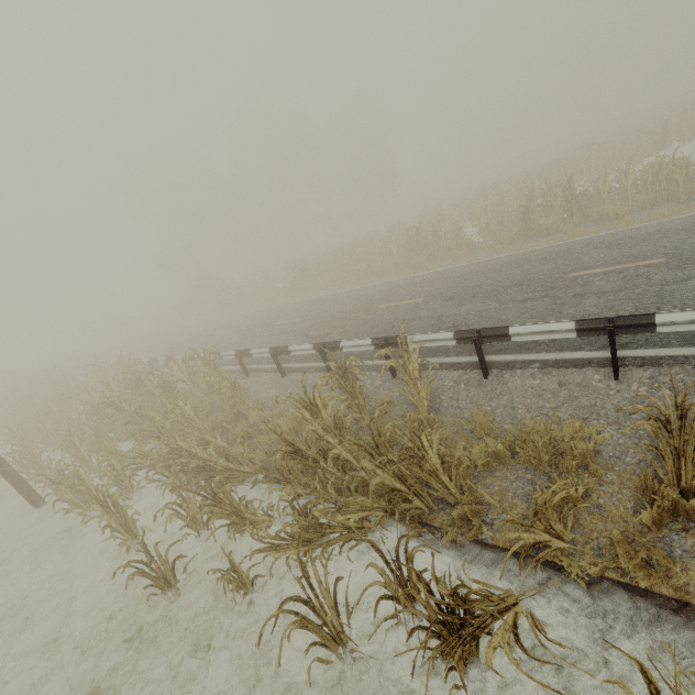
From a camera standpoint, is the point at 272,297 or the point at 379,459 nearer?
the point at 379,459

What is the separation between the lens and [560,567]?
3.63 m

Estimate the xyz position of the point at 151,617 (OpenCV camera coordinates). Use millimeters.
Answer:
(-3199, 4391, 5733)

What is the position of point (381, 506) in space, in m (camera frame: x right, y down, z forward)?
(0.46, 2.18, 4.85)

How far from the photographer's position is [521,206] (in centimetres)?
1392

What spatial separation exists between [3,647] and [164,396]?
676cm

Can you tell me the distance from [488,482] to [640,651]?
6.27 ft

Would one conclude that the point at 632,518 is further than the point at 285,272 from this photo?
No

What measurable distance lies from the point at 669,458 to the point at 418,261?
561 inches

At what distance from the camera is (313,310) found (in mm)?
15928

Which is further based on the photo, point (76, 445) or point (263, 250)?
point (263, 250)

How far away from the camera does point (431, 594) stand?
2979 millimetres

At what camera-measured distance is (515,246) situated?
12.8 metres

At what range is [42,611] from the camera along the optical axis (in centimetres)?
679

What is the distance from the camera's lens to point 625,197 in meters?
12.9

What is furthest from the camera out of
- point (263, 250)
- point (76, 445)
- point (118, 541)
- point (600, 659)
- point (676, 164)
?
point (263, 250)

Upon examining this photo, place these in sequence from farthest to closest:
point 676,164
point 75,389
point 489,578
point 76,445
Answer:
1. point 75,389
2. point 676,164
3. point 76,445
4. point 489,578

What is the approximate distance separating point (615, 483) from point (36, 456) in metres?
15.9

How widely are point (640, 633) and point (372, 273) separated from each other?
59.2 feet

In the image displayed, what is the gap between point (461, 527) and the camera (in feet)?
14.3
